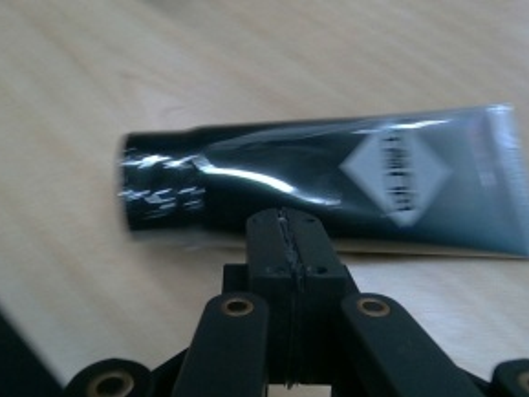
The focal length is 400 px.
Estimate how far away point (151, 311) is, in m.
0.144
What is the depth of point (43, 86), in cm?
18.0
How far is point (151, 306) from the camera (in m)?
0.145
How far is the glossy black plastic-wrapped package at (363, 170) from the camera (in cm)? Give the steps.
True size: about 14.7 cm
Opposite edges: (119, 153), (528, 182)
Size in the image = sqrt((528 - 119)^2 + (182 - 153)^2) = 410 px
Depth = focal length * true size / size in the image = 400 * 14.7 / 410 = 14.3 cm
